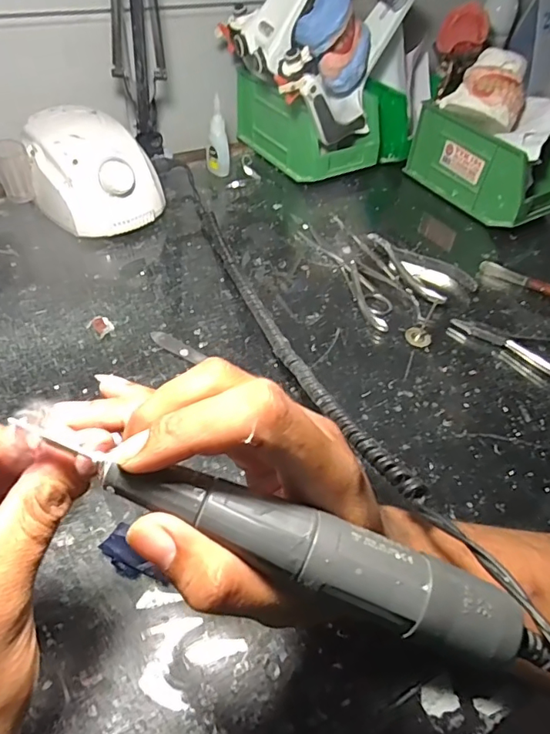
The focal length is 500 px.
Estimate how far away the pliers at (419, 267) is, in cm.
49.4
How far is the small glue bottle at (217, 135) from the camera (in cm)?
57.6
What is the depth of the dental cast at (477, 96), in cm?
53.9
